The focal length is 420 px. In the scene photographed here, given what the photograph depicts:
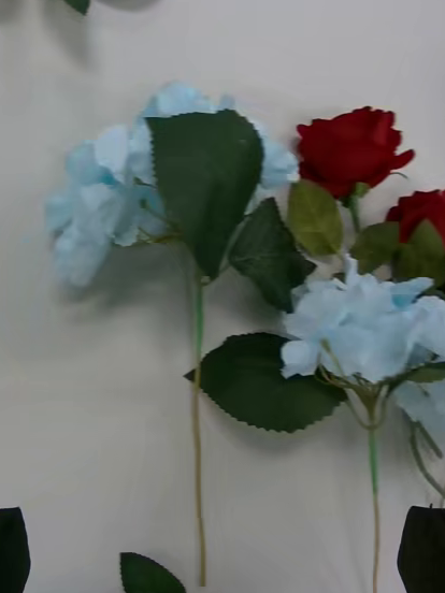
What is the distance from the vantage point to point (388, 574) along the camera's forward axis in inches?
13.32

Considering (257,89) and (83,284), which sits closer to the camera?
(83,284)

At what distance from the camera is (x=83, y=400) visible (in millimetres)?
258

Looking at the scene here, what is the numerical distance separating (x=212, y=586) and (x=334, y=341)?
0.607ft

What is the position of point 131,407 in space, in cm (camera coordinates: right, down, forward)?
(-5.9, 7.2, 27.0)

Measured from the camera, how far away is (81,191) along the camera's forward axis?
0.798 feet

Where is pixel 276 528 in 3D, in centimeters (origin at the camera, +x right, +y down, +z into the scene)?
(4.0, 17.0, 30.1)

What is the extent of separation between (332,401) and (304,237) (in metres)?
0.143

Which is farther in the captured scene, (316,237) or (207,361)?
(316,237)

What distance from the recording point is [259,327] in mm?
324

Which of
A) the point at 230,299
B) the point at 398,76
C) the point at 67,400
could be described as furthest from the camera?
the point at 398,76

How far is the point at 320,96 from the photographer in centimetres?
39.9

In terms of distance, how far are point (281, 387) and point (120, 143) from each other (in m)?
0.169

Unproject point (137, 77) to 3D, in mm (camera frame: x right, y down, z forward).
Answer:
(-63, -162, 316)

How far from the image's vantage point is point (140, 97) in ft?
1.029

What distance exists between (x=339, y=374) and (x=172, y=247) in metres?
0.143

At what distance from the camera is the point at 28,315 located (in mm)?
253

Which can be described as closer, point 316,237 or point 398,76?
point 316,237

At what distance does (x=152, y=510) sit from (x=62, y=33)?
33.0cm

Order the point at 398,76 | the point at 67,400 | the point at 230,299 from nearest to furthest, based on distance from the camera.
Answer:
1. the point at 67,400
2. the point at 230,299
3. the point at 398,76

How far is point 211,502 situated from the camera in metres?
0.283

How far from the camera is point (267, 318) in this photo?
32.8 centimetres

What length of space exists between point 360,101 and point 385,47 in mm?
87
